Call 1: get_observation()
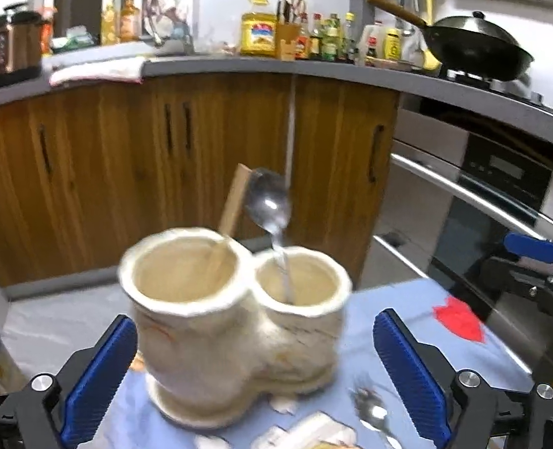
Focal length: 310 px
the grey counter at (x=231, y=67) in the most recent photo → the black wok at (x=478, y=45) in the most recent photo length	72.4 cm
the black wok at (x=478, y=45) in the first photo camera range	56.6 cm
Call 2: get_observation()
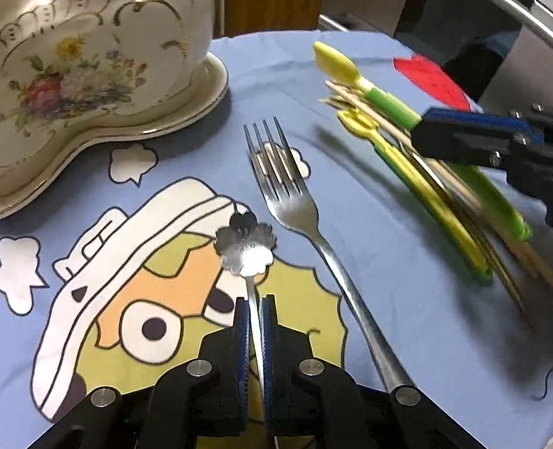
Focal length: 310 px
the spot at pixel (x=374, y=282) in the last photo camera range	14.0 cm
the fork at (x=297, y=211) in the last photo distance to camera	15.5 cm
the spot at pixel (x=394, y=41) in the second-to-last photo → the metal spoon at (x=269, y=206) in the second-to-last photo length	127.9 cm
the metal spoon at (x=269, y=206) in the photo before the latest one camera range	26.4 cm
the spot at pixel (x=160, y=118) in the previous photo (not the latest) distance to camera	87.3 cm
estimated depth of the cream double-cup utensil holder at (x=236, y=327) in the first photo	18.3 cm
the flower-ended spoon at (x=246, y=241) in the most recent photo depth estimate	14.4 cm
